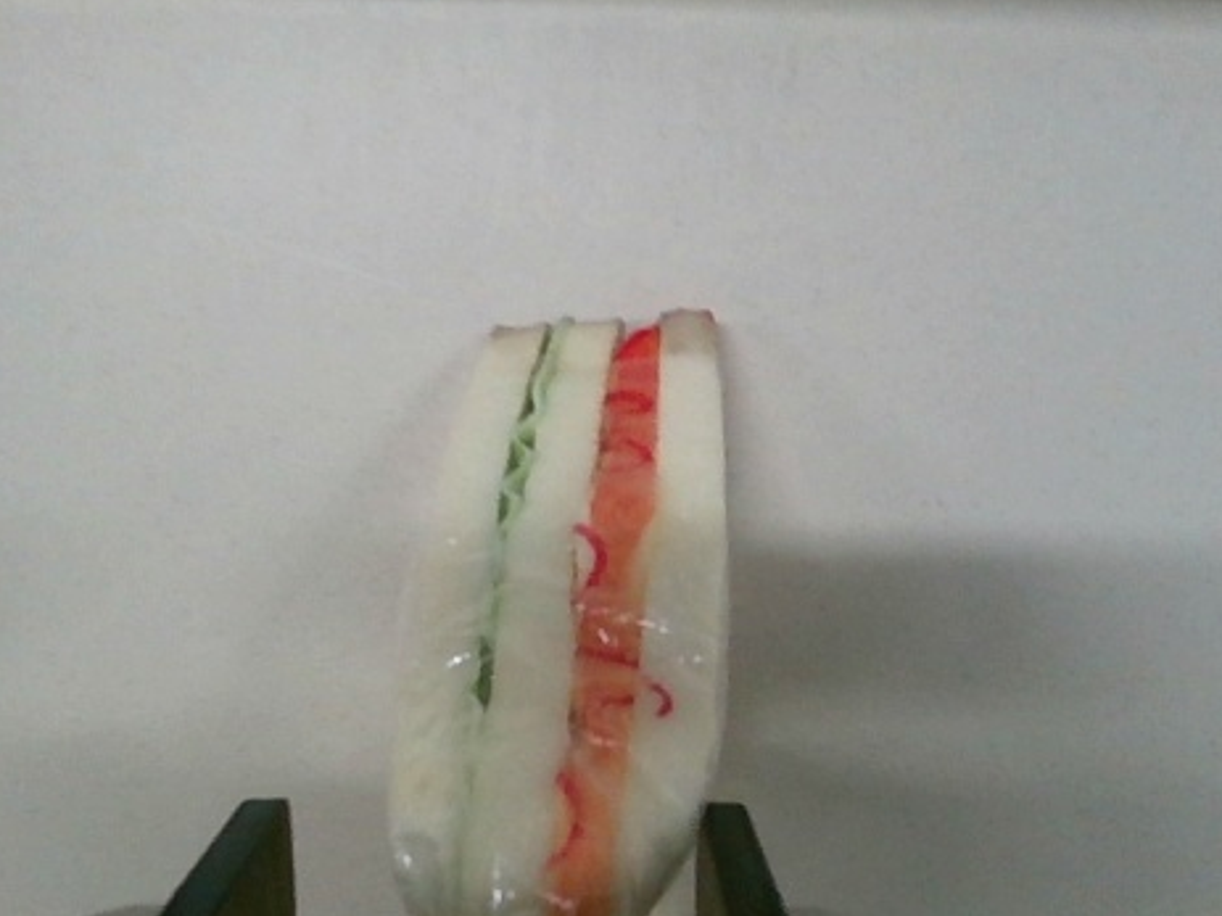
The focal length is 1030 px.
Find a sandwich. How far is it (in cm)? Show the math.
Position in the image: (571, 605)
Opposite edges: (399, 712), (721, 732)
Size in the image = √((721 − 399)² + (732 − 712)²) = 323 px
True size ≈ 4.7 cm
Depth = focal length × true size / size in the image = 1030 × 4.7 / 323 = 15.0 cm
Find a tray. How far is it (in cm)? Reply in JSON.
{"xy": [40, 262], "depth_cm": 21.7}
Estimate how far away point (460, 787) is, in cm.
14.0
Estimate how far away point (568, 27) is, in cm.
20.6
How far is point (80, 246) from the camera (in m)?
0.22
